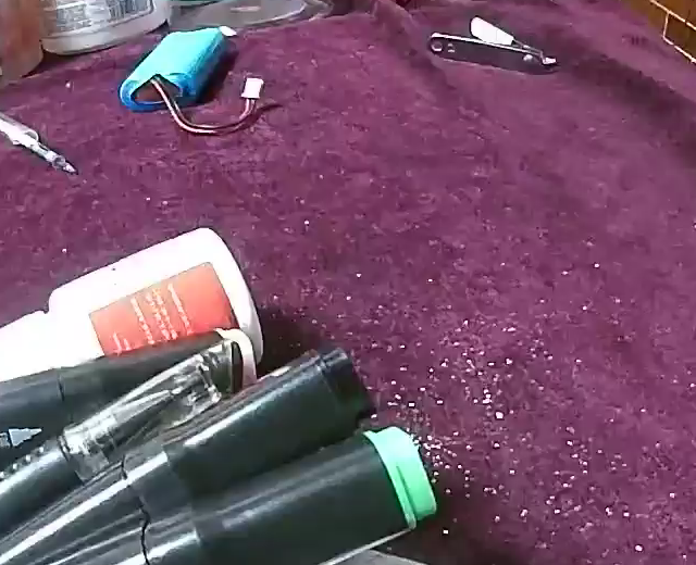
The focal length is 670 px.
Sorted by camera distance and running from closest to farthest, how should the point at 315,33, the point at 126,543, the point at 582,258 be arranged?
the point at 126,543 < the point at 582,258 < the point at 315,33

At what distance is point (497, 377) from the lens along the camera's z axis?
6.00 inches

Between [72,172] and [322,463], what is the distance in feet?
0.666

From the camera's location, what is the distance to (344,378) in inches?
3.68

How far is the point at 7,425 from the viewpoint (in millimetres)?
103

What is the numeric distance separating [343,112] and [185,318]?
15.8 cm

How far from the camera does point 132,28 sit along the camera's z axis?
37.2cm

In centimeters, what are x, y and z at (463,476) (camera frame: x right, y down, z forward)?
(2.4, 3.9, 13.1)

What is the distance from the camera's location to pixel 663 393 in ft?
0.485

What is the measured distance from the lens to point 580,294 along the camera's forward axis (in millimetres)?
176

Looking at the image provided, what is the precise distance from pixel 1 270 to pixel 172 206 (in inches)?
2.35

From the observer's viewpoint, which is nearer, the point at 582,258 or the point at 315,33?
the point at 582,258

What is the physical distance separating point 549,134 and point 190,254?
16.6 cm

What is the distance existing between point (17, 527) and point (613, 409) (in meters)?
0.126

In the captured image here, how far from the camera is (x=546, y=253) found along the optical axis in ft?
0.624

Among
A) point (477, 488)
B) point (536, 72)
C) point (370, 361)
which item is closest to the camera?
point (477, 488)

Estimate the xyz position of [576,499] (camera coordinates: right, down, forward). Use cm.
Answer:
(4.7, 4.2, 12.5)

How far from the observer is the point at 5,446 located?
4.01 inches

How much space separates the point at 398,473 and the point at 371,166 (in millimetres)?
163

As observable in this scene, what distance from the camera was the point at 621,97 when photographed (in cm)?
27.5

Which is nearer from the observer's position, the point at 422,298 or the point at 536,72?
the point at 422,298

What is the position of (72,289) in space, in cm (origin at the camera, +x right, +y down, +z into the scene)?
(-5.7, -0.1, 13.2)

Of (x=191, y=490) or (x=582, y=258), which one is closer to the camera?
(x=191, y=490)
